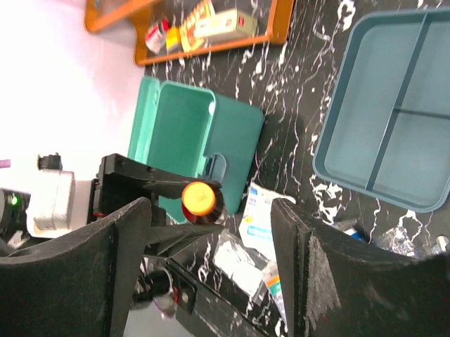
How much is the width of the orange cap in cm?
3.0
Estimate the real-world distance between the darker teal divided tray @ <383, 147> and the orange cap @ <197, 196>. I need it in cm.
24.5
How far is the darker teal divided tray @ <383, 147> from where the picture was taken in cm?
34.3
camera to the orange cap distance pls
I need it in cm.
25.6
